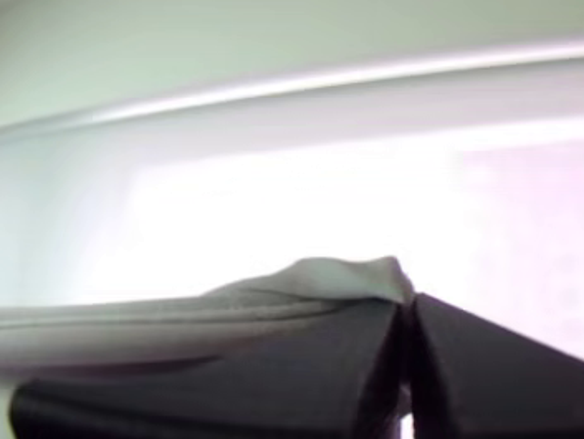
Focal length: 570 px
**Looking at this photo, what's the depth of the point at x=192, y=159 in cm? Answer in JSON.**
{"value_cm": 86.4}

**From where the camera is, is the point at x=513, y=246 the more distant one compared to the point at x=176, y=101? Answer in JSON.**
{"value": false}

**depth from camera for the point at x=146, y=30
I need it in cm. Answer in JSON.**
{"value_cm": 97.7}

